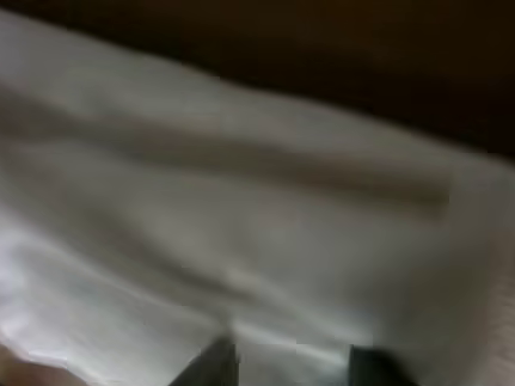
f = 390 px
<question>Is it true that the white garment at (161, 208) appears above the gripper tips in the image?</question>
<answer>Yes</answer>
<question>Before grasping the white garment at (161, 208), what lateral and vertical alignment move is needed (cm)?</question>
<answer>4.0 cm to the left, 2.3 cm up</answer>
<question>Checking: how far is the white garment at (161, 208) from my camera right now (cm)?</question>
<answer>About 11.8 cm</answer>
